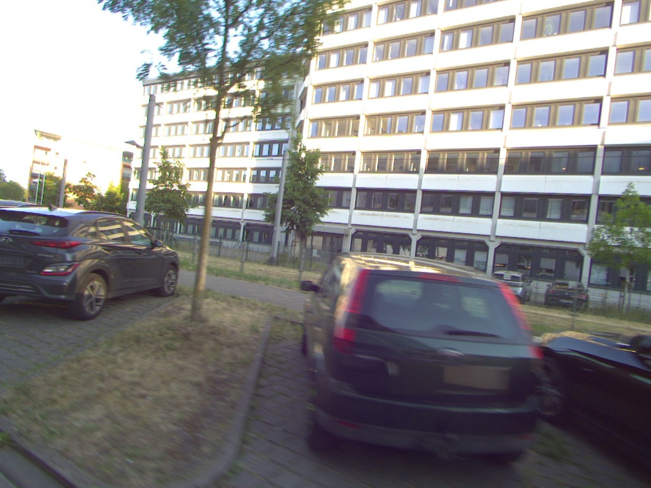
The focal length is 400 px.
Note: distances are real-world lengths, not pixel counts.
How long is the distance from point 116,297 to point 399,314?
5.51m

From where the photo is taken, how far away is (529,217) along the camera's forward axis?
3270cm

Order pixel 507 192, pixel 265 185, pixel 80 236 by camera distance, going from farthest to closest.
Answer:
pixel 265 185, pixel 507 192, pixel 80 236

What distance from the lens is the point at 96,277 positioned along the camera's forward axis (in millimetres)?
6008

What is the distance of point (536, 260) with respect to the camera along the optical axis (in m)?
28.3

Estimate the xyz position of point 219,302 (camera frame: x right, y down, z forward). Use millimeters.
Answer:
(-2129, 1139, 8098)

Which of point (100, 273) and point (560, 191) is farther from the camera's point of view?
point (560, 191)

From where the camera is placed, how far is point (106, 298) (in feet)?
20.6

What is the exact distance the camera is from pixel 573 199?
90.0 feet

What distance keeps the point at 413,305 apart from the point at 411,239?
3102 centimetres

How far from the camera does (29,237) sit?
17.9 feet

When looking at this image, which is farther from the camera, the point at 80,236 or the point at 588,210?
the point at 588,210

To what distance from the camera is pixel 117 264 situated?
6508 mm

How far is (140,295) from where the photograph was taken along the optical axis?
334 inches

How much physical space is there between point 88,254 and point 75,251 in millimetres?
204

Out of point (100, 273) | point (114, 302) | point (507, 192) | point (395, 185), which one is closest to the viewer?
point (100, 273)

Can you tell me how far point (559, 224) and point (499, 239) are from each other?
3943 millimetres

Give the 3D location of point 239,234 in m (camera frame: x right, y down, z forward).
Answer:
(-11.09, -1.20, 51.64)

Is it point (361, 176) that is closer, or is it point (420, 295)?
point (420, 295)

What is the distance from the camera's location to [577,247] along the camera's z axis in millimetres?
26954

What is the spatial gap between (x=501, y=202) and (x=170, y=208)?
84.5ft

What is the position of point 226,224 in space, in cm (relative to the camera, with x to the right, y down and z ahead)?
(-1286, -243, 5251)

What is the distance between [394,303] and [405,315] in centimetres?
20
